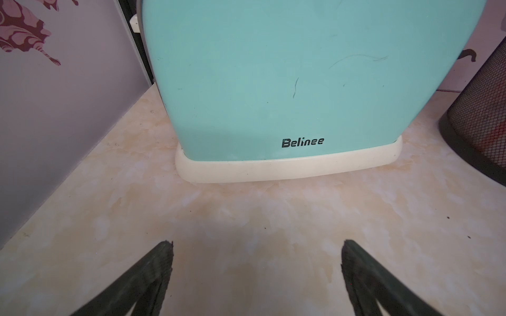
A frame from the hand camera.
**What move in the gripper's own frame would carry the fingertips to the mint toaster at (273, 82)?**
The move is 14 millimeters to the right, 72 millimeters up and 77 millimeters forward.

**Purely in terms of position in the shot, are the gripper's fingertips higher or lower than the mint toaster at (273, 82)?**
In the shot, the gripper's fingertips appear lower than the mint toaster at (273, 82).

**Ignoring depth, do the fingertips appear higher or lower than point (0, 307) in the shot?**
In the shot, the fingertips appear higher than point (0, 307).

